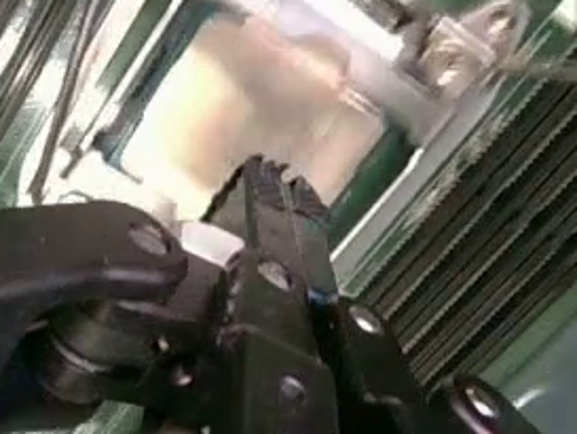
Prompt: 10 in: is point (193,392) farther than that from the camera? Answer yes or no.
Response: no

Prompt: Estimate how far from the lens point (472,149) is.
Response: 18.4 cm

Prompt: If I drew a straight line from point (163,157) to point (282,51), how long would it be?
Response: 3.2 cm

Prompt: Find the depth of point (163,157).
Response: 17.4 cm

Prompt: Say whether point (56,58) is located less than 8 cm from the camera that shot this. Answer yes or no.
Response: no

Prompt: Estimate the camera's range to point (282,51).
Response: 16.6 cm

